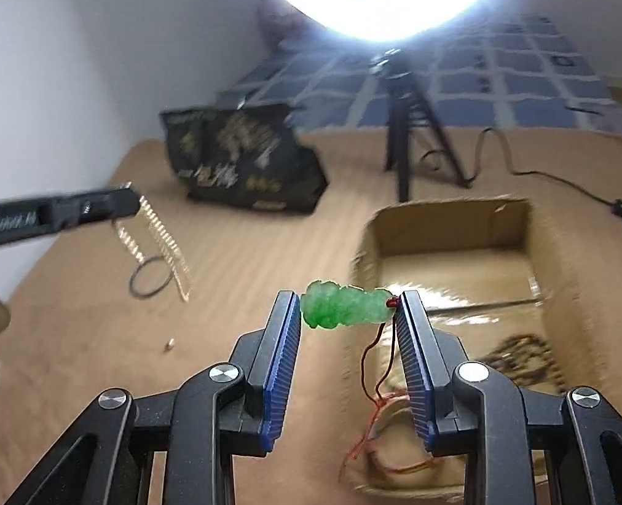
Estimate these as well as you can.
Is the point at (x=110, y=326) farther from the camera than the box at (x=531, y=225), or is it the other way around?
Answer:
point at (x=110, y=326)
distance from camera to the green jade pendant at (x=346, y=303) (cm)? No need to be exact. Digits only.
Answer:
12
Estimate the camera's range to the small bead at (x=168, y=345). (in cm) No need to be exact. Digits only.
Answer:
39
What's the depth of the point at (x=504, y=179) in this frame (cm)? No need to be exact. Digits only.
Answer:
45
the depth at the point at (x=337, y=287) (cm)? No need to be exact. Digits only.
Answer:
13
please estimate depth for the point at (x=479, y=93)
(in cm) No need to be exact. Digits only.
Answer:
66
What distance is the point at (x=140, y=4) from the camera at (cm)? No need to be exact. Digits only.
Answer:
66
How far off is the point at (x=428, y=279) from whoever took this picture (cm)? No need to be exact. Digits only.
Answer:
36
